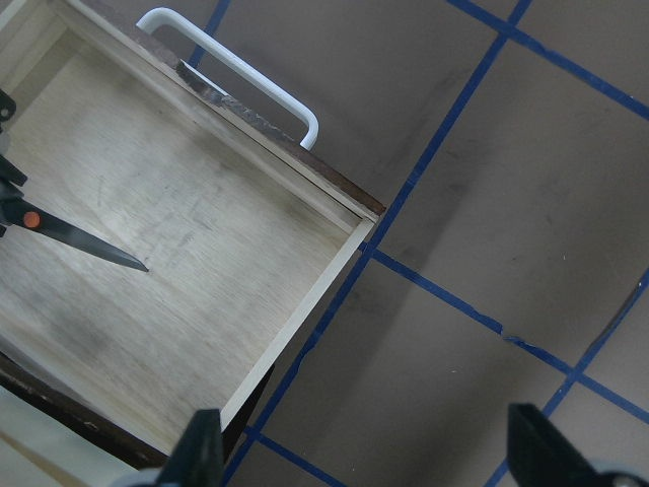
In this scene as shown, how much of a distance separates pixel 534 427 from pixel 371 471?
42.3cm

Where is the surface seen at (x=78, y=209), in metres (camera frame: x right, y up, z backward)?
(-0.208, 0.026, -0.386)

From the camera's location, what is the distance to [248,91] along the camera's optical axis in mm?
460

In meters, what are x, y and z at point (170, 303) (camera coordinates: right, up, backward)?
(-0.130, -0.051, -0.382)

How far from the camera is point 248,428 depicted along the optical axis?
1.674 feet

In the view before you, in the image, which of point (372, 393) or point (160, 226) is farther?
point (372, 393)

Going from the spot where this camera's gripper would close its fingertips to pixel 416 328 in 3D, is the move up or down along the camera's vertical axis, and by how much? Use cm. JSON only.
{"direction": "down", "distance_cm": 2.9}

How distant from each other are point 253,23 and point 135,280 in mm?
265

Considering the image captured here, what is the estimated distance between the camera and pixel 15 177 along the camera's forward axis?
0.950ft

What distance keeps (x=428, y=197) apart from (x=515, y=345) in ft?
0.563

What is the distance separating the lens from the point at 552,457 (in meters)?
0.116

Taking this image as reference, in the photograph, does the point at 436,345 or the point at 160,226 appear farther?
the point at 436,345

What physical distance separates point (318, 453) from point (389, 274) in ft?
0.693

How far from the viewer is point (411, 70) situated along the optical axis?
44.1 centimetres

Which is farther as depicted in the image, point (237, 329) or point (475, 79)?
point (475, 79)

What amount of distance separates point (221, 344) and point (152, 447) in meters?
0.096

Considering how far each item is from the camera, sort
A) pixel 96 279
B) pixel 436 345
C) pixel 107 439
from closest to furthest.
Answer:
pixel 107 439 → pixel 96 279 → pixel 436 345

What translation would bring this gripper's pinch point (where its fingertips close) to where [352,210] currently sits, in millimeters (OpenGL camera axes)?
(6, 83, -200)

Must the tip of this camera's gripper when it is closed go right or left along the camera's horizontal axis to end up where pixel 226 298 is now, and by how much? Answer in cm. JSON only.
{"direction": "left", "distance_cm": 9.6}

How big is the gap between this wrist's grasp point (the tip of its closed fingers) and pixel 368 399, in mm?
349

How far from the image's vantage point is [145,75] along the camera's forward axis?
0.365 m

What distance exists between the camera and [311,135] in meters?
0.366

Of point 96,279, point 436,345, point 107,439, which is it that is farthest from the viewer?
point 436,345

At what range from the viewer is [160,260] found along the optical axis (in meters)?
0.385

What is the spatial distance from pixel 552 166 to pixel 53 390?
444mm

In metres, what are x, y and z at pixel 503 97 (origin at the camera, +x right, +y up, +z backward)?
(0.161, 0.133, -0.436)

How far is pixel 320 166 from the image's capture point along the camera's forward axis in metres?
0.335
